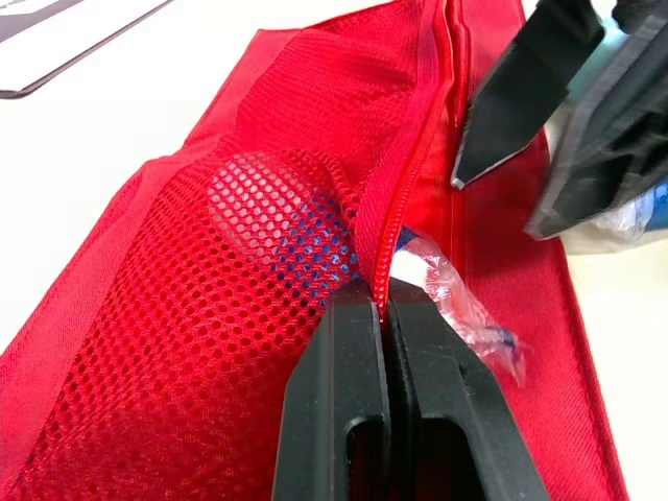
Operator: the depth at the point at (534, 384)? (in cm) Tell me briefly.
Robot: The point at (534, 384) sits about 10.6cm away.
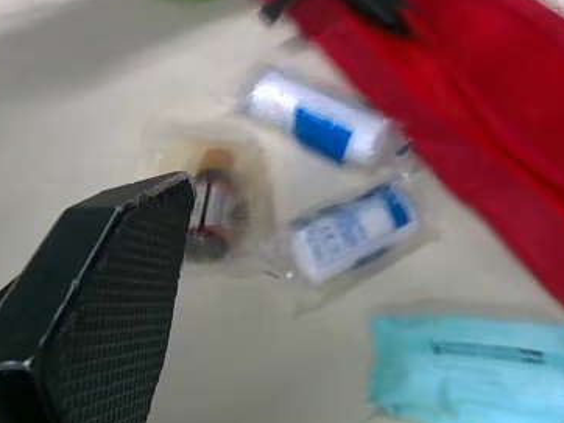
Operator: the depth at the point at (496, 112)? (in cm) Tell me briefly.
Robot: The point at (496, 112) sits about 37.3cm away.
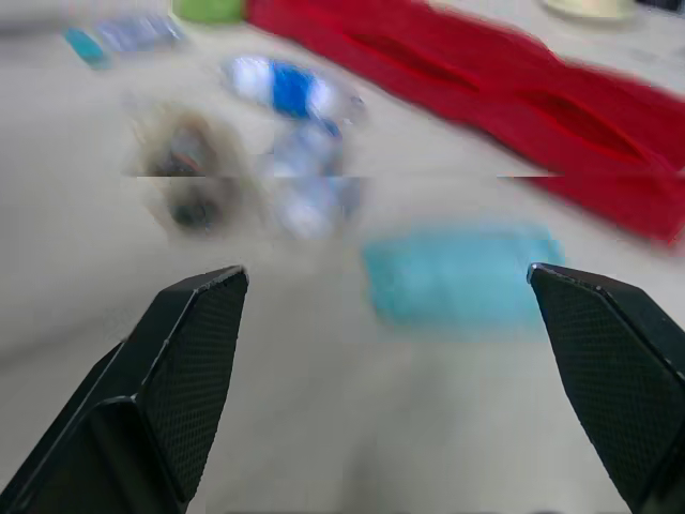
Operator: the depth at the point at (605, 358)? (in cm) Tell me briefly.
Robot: The point at (605, 358) sits about 7.2cm away.
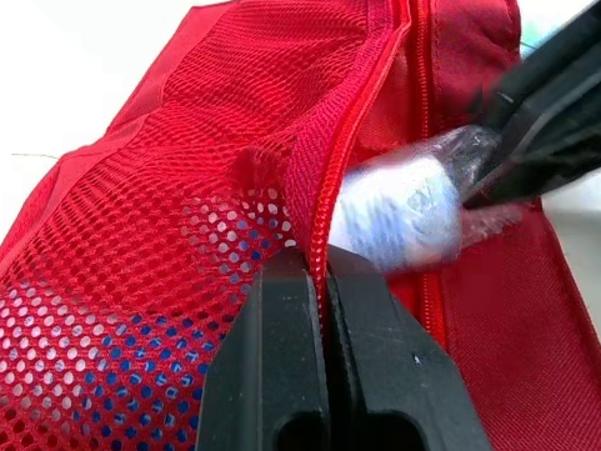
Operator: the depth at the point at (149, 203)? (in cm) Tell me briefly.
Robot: The point at (149, 203) sits about 12.6cm away.
